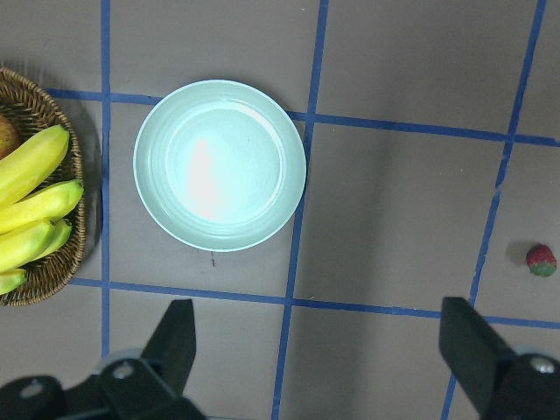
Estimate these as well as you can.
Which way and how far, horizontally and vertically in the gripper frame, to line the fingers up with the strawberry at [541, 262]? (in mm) It's 289 millimetres to the right and 94 millimetres down.
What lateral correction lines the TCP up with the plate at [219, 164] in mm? I'd say 98 millimetres to the left.
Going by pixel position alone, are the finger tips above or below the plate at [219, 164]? The finger tips appear below the plate at [219, 164] in the photo.
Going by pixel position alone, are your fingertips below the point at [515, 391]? No.
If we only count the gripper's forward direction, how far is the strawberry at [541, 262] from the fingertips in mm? Estimated 329 millimetres.
